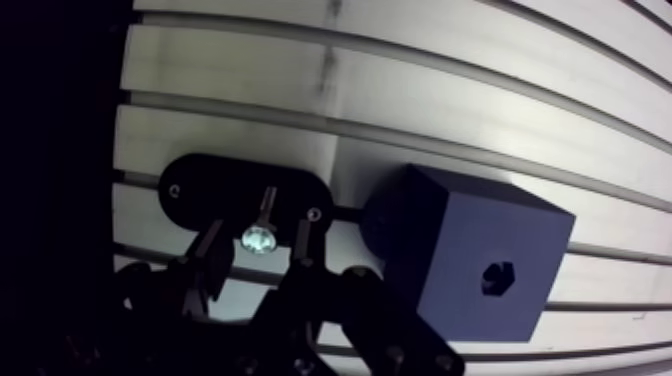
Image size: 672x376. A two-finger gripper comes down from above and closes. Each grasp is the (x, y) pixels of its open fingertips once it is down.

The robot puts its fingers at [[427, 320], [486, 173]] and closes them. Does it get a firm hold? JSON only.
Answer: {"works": true}

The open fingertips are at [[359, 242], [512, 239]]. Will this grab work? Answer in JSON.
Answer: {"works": false, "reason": "finger_hits_object"}

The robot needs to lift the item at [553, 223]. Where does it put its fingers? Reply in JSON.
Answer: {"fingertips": [[433, 324], [477, 170]]}

